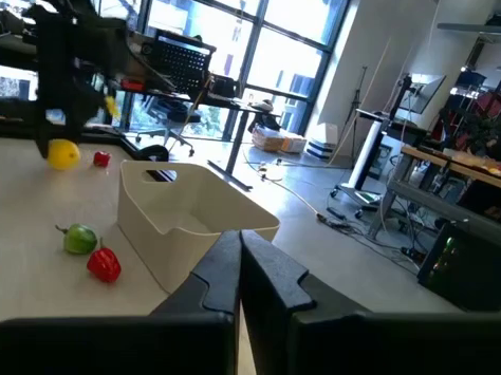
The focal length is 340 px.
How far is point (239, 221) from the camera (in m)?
0.45
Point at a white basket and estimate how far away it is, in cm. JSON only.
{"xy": [178, 212], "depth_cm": 52.9}
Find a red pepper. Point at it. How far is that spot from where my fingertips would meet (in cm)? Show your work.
Where the fingertips would meet: pixel (245, 244), depth ≈ 10.9 cm
Red pepper: pixel (103, 263), depth ≈ 34.4 cm
Ahead = object depth − fingertip depth = 34.4 − 10.9 = 23.5 cm
Right of the fingertips ≈ -12.0 cm
Down from the fingertips ≈ 6.0 cm
Straight-line distance = √(ahead² + right² + down²) = √(23.5² + (-12.0)² + 6.0²) = 27.1 cm
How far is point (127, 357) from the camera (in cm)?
3.5
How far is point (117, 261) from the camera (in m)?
0.35
